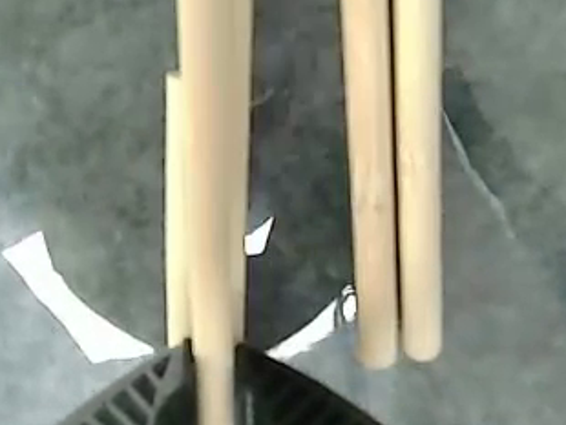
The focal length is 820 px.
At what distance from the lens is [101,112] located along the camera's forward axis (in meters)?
0.110

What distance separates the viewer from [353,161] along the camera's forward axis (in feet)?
0.365

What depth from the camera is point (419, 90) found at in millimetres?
106

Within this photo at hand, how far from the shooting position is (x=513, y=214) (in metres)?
0.120

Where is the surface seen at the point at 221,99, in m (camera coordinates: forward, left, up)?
(0.100, 0.007, 0.014)

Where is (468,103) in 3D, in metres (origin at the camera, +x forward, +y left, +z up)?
(0.113, -0.025, 0.015)

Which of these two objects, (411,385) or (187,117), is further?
(411,385)

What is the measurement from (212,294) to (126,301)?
0.058 ft

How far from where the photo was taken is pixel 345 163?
115 millimetres

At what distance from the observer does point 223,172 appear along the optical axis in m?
0.104

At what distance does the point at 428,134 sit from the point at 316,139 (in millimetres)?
15

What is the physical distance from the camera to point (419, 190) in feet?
0.367

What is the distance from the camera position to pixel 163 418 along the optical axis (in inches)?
4.11

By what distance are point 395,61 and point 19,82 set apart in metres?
0.049

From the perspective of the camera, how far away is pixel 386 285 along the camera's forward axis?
11.8cm

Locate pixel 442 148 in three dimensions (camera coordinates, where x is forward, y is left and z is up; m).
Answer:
(0.115, -0.022, 0.009)

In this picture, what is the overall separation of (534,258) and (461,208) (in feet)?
0.048

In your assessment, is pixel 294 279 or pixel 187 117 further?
pixel 294 279

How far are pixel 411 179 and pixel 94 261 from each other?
4.7 centimetres

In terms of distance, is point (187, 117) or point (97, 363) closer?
point (187, 117)

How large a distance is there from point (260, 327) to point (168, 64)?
0.042 meters
